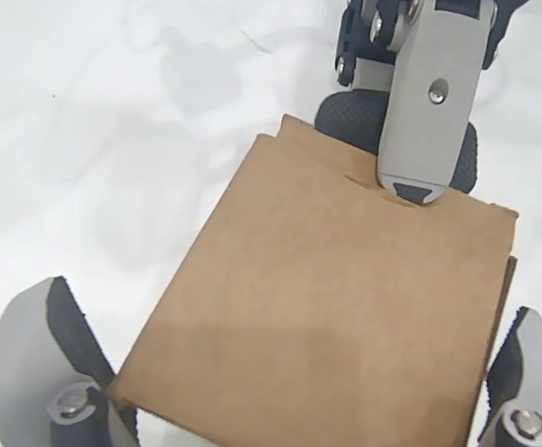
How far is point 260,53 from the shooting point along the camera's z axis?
9.85 inches

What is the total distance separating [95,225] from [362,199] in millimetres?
129

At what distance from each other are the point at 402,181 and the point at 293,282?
0.147 feet

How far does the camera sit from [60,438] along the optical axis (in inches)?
2.72

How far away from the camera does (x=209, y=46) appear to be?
249 mm

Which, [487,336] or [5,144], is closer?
[487,336]

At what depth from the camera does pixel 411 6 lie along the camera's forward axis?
4.31 inches

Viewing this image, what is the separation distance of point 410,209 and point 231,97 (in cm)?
14.6

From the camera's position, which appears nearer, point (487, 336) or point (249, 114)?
point (487, 336)

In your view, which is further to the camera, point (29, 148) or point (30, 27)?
point (30, 27)

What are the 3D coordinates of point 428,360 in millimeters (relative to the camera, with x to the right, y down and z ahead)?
(40, 34, 96)

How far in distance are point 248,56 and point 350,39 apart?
105 millimetres

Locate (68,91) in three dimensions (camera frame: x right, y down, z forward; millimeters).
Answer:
(-102, -66, 225)

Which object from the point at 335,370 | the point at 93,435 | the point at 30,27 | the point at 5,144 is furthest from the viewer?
the point at 30,27

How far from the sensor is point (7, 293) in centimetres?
17.3

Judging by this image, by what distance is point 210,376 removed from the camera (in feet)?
0.292

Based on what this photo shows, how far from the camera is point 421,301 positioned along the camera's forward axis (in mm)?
104

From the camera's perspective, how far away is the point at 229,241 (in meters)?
0.107

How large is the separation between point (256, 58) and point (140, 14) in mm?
71

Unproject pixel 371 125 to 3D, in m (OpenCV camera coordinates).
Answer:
(0.037, -0.036, 0.154)

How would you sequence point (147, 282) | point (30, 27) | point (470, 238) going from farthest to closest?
point (30, 27) > point (147, 282) > point (470, 238)

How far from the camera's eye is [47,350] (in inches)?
3.26

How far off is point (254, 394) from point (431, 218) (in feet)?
0.231
